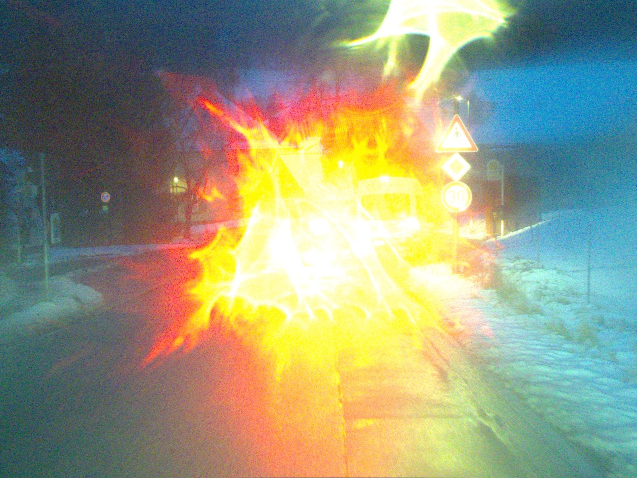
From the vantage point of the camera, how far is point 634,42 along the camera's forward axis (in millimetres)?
8268

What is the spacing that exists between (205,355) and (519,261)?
14.8 meters

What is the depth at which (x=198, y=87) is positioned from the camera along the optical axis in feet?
197

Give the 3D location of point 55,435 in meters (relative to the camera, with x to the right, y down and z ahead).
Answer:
(-1.86, 1.38, 9.69)

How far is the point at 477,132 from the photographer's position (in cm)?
2677

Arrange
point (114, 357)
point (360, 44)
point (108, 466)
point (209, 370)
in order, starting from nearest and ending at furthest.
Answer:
1. point (108, 466)
2. point (209, 370)
3. point (114, 357)
4. point (360, 44)

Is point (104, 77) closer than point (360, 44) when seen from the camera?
No

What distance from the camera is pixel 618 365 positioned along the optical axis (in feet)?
45.2

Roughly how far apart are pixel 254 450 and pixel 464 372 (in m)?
18.5

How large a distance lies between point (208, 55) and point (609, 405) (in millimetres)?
49603

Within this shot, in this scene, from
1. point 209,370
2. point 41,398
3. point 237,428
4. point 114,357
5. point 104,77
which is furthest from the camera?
point 104,77

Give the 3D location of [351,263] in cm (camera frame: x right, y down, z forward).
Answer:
(53, 39, 2177)

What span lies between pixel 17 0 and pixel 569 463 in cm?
2285

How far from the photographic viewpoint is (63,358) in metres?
15.7

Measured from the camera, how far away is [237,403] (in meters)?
11.0

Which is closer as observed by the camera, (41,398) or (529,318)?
(41,398)

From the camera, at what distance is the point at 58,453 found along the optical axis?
893 cm

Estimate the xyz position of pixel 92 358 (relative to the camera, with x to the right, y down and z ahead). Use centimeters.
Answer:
(-256, 134, 1545)

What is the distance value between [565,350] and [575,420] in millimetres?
5598

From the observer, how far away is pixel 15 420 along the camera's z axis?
1061 centimetres

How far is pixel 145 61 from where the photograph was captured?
2233 inches

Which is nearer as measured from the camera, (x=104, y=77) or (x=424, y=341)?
(x=424, y=341)

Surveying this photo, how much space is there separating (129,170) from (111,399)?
168 feet
